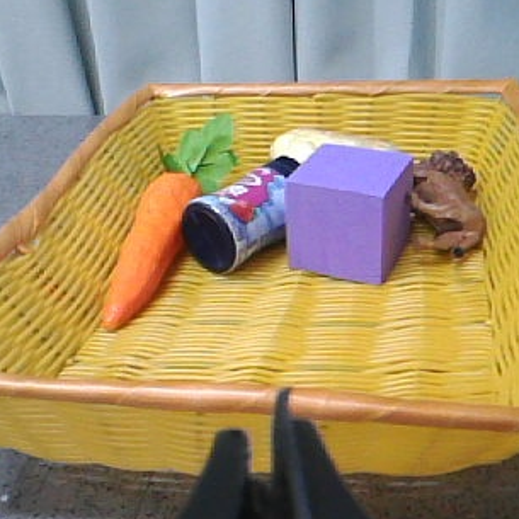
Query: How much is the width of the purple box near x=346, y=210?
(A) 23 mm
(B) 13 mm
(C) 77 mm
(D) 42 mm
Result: (C)
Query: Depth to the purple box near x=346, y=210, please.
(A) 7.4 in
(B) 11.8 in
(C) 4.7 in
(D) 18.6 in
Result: (D)
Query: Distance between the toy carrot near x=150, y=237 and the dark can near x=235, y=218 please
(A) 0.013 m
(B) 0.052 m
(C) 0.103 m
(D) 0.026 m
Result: (B)
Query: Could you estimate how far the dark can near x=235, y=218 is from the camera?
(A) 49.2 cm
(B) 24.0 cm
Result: (A)
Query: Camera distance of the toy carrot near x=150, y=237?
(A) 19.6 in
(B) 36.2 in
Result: (A)
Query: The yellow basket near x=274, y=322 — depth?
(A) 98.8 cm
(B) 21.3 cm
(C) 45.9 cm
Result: (C)
